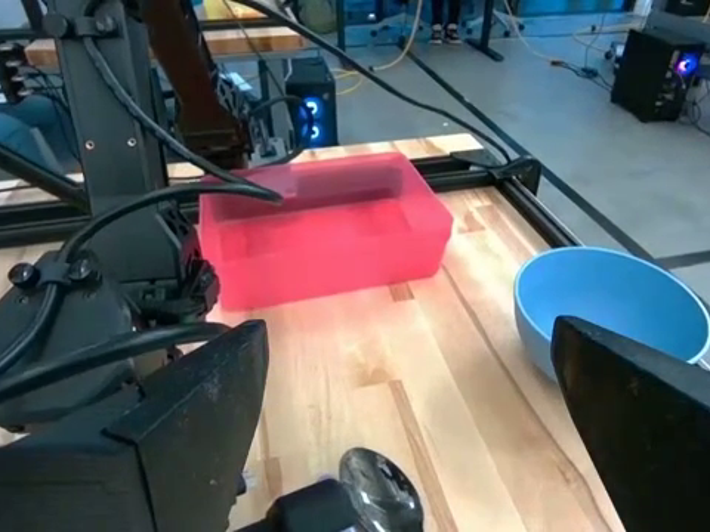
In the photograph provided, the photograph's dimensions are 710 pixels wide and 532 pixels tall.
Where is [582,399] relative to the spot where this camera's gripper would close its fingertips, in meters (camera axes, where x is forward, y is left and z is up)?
(-0.006, -0.034, -0.012)

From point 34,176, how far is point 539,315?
0.547 m

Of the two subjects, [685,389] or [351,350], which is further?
[351,350]

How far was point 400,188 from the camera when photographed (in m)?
0.621

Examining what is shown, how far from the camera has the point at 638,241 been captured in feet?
6.579

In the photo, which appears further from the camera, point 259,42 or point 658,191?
point 658,191

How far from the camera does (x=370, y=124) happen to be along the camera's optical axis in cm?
308.5

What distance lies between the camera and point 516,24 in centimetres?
475.1

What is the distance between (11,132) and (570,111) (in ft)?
10.273

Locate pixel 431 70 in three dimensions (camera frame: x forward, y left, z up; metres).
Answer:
(3.976, -0.639, 1.639)

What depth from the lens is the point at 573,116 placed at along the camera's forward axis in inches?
124.74

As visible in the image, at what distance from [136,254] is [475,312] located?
317mm

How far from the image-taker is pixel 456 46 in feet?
15.213

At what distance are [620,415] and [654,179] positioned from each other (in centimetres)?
285.3

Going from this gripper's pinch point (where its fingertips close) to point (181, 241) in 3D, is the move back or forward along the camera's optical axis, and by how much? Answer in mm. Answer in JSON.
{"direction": "forward", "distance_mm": 190}

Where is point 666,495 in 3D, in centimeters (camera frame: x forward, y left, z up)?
(7.6, -5.1, -3.8)

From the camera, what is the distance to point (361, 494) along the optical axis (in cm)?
32.0

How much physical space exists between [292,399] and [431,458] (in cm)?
12.2

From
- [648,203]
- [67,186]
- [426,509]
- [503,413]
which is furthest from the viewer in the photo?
[648,203]

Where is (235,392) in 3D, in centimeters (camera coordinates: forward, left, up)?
(8.9, 2.2, -2.3)

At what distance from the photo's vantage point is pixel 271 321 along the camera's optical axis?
0.476 metres

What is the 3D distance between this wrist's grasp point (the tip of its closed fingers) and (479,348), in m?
0.350

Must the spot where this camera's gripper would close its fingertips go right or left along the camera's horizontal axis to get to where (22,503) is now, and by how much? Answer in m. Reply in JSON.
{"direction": "left", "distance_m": 0.045}

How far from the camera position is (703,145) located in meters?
2.768

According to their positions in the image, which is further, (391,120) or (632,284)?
(391,120)

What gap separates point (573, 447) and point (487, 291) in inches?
7.24

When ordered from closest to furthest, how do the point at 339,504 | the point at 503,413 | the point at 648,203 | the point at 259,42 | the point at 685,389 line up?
the point at 685,389, the point at 339,504, the point at 503,413, the point at 259,42, the point at 648,203
